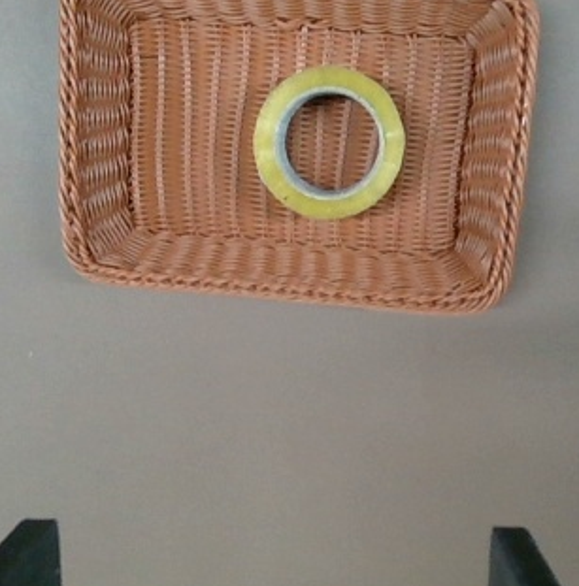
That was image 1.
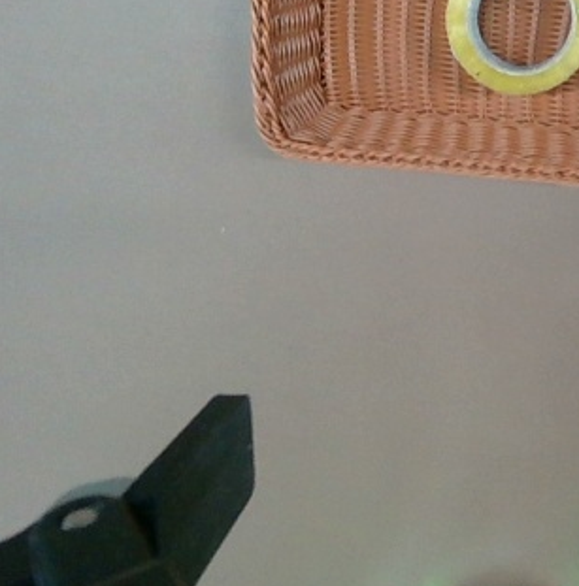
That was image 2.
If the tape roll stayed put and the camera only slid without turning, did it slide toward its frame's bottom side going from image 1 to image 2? yes
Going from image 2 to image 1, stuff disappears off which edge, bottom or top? bottom
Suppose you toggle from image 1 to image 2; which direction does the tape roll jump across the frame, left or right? right
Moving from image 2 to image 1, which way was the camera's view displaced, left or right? right
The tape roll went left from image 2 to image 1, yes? yes
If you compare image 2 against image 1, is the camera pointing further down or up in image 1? up
